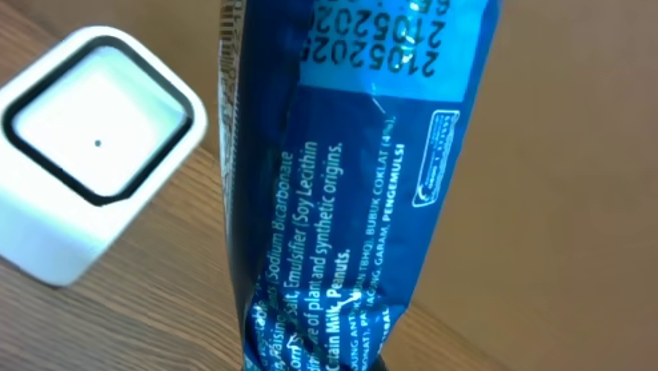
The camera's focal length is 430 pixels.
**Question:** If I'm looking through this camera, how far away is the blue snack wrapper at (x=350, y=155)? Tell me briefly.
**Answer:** 63 mm.

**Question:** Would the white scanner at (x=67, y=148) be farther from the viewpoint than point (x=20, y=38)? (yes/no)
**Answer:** No

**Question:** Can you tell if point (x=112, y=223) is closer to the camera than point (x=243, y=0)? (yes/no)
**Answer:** No

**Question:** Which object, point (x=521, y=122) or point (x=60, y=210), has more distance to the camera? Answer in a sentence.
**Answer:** Point (x=521, y=122) is the more distant one.

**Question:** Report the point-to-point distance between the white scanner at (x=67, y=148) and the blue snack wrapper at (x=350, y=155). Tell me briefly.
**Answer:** Approximately 211 mm.

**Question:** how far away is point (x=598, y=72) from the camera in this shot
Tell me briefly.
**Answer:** 293 mm from the camera.

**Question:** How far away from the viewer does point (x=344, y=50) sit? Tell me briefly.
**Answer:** Depth: 59 mm.

